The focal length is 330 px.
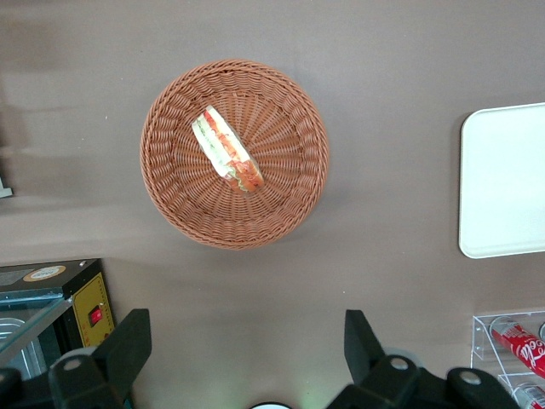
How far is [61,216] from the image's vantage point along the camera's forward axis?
589 millimetres

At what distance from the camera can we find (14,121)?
1.805 feet

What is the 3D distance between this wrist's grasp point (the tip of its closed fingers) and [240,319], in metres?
0.51

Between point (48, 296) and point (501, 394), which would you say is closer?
point (501, 394)

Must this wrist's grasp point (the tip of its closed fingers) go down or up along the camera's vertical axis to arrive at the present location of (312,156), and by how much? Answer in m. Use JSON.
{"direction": "up", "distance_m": 0.137}

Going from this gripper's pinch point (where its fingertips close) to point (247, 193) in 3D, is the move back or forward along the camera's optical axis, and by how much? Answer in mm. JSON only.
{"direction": "forward", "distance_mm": 402}

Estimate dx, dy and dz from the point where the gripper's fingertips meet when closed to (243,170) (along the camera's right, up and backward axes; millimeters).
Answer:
(-32, 106, -299)

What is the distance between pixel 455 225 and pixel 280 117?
14.62 inches

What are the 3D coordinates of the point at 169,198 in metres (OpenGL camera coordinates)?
(-0.173, 0.018, -0.545)

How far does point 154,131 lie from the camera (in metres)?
0.51

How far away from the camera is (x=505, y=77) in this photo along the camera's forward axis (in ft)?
1.77

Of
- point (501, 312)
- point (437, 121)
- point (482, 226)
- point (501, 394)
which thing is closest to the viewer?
point (501, 394)

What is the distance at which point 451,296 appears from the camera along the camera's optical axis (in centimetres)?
63.3

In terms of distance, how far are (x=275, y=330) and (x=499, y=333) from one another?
1.398 ft

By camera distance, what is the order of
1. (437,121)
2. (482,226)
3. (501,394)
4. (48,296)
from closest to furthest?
(501,394)
(48,296)
(437,121)
(482,226)

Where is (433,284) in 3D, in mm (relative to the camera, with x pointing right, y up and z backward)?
(301, -143, -626)

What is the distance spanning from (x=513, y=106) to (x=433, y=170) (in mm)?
161

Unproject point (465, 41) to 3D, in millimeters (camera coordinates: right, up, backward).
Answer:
(306, 269, -528)

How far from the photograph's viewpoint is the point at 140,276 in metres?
0.62

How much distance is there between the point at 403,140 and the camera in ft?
1.85

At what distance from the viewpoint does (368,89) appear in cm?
54.3

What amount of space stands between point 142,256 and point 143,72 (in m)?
0.32

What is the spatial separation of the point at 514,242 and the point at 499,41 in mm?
350

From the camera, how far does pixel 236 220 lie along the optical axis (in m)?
0.58

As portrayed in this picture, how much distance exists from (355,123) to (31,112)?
54.2cm

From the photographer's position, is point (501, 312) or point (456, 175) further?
point (501, 312)

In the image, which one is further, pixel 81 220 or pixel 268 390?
pixel 268 390
